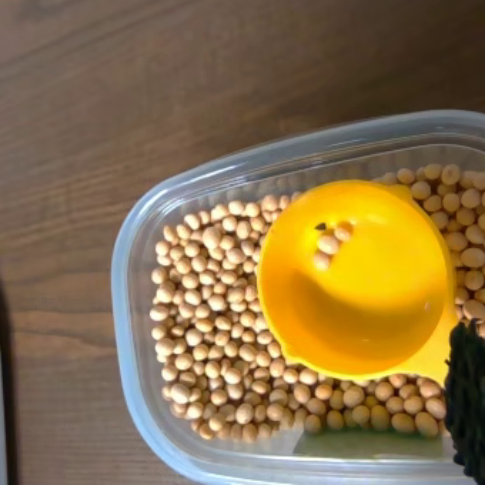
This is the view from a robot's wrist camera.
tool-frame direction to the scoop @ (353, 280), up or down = down
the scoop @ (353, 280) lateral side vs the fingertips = right
